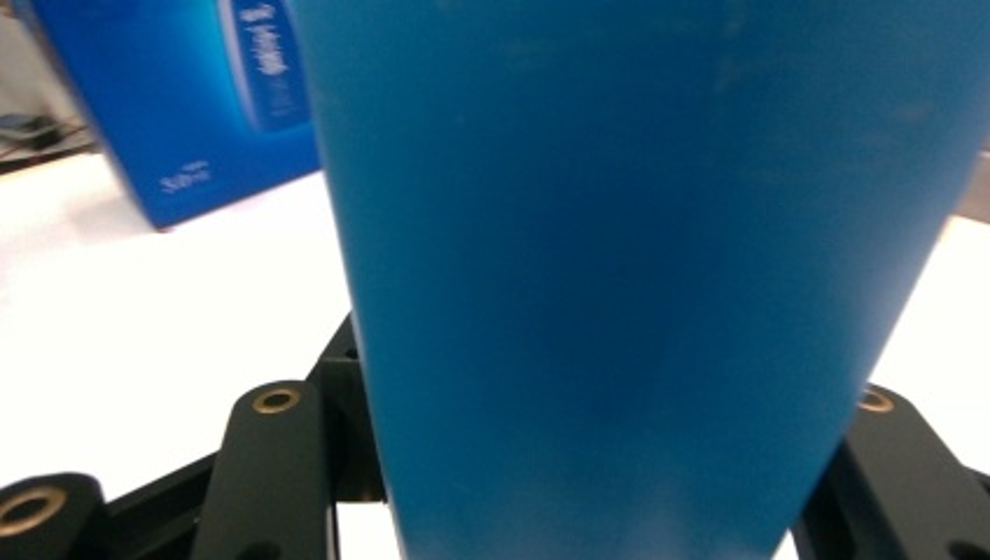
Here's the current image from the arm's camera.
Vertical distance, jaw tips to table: 11.9 cm
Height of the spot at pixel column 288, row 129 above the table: 4.7 cm
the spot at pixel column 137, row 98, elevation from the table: 9.6 cm
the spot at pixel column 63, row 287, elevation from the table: 0.0 cm
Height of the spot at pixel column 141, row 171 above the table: 4.8 cm
